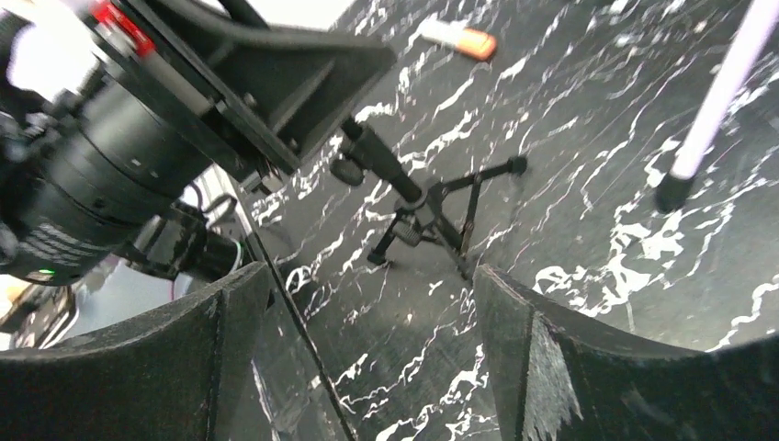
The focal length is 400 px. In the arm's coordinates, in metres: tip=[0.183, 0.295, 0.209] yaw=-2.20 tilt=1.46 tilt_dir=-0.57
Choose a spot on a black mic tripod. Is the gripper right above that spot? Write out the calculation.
Black mic tripod: at (420, 224)
Spot straight below the gripper: (516, 370)
Error right in the image ≈ -0.023 m
Error up in the image ≈ 0.081 m
Image right, in the arm's axes = (cos(yaw), sin(yaw)) = (cos(-2.20), sin(-2.20)) = (-0.589, -0.808)
Image up, in the arm's axes = (-sin(yaw), cos(yaw)) = (0.808, -0.589)
Move = error right × image right + error up × image up = -0.023 × (-0.589, -0.808) + 0.081 × (0.808, -0.589) = (0.079, -0.029) m
Goal = tip + move = (0.183, 0.295) + (0.079, -0.029) = (0.262, 0.266) m
Length of the move = √(0.079² + (-0.029)²) = 0.084 m
Lined up (within 0.02 m)? 0.084 ≥ 0.02, so no
